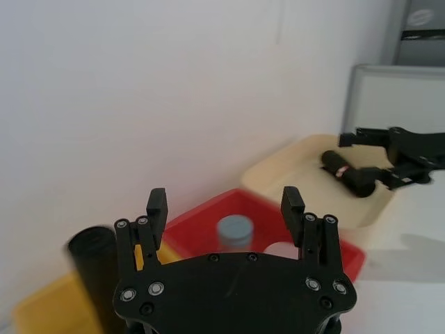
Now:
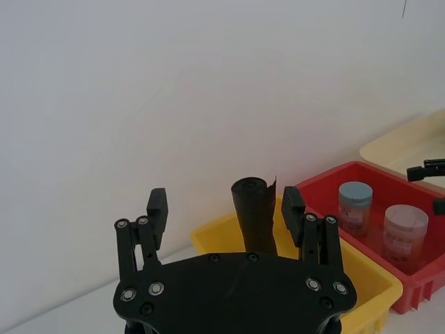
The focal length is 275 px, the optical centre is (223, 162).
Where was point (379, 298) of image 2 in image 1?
out of view
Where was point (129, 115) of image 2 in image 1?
out of view
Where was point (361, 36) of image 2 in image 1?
[239, 58]
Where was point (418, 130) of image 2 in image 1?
[292, 154]
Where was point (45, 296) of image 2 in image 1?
out of view
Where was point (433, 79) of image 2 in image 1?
[302, 107]
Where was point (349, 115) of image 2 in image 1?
[229, 140]
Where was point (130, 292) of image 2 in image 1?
on the gripper
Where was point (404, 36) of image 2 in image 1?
[278, 64]
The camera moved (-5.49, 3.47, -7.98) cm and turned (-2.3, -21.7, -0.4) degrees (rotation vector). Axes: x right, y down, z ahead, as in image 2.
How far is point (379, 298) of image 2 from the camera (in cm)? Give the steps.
Match in image 1: out of view, so can't triangulate
Estimated depth ≈ 27.1 cm
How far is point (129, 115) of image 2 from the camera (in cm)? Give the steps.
Match in image 1: out of view, so can't triangulate
Estimated depth ≈ 36.0 cm
